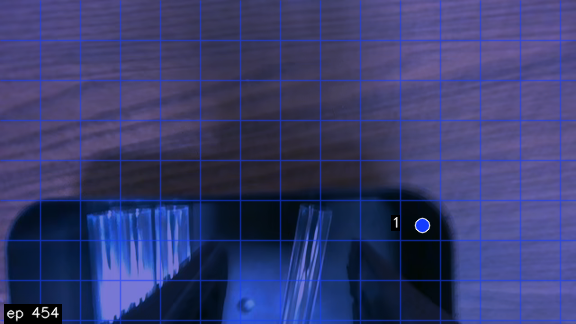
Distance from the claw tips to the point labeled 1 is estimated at seven centimetres.
